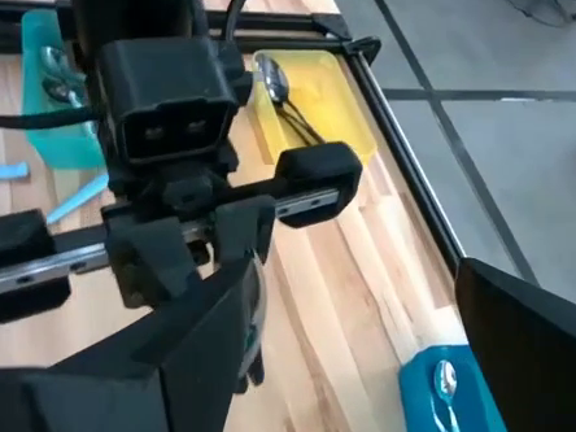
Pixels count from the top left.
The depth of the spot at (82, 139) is 44.6 centimeters.
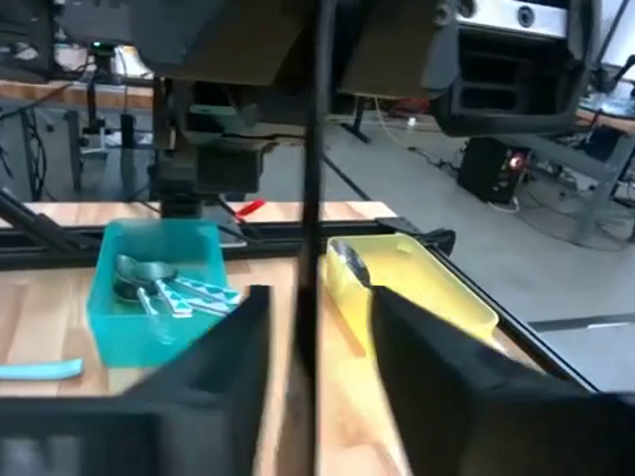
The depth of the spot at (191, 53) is 8.5 centimeters.
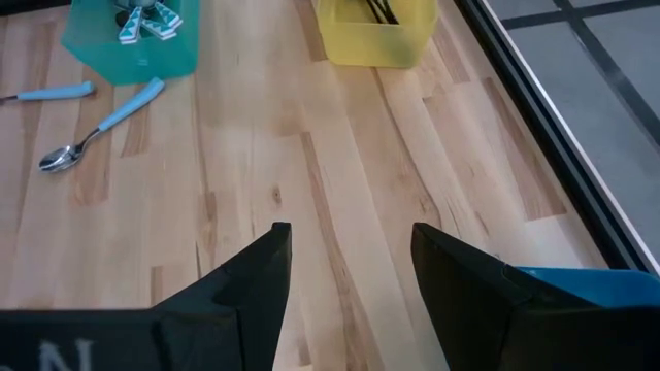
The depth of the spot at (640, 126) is 129.6 centimeters.
